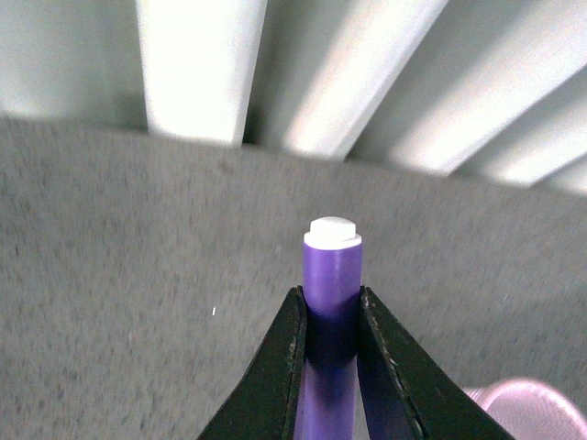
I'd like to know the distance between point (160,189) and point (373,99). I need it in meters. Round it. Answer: About 0.20 m.
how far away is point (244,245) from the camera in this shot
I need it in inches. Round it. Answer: About 13 in.
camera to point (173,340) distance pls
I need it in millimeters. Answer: About 271 mm.
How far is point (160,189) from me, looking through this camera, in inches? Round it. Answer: About 13 in.
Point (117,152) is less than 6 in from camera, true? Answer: No.
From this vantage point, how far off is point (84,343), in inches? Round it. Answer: About 10 in.
